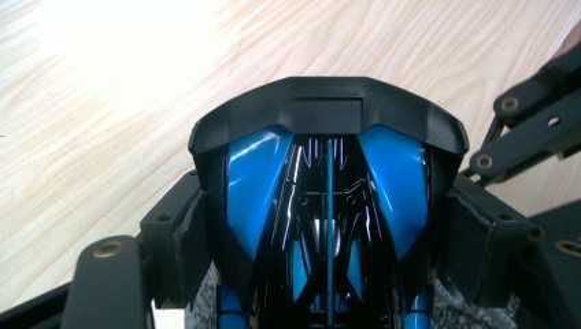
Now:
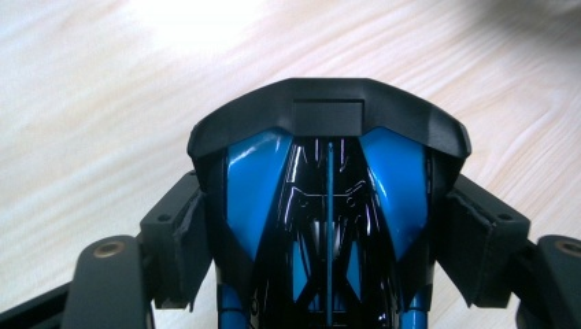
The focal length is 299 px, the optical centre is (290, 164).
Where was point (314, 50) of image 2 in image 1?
[139, 184]
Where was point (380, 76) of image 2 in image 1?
hidden
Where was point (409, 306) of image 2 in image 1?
on the gripper
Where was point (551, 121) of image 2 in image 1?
hidden
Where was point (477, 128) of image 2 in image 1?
hidden
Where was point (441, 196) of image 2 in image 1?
on the gripper
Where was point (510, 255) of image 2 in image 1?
on the gripper
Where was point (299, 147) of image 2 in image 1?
moved
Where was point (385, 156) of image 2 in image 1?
moved
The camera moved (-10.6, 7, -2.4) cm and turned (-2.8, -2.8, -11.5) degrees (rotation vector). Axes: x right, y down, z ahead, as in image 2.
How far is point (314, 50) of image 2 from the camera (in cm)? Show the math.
Same point in image 1: (139, 184)
Lens distortion: small
Without the rotation = (139, 184) rotated by (2.8, 2.8, 11.5) degrees = (157, 141)
Shift in x = 157 − 314 = -157 px
Pixels from centre = 157 − 290 = -133 px
Depth = (focal length × move right − pixels from centre × move ahead) / shift = (299 × (-10.6) − (-133) × (-2.4)) / (-157) = (-3169.4 − 319.2) / (-157) = -3488.6 / (-157) = 22.2 cm
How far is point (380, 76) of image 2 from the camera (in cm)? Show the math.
Same point in image 1: hidden, so can't triangulate
Depth ≈ 21.8 cm
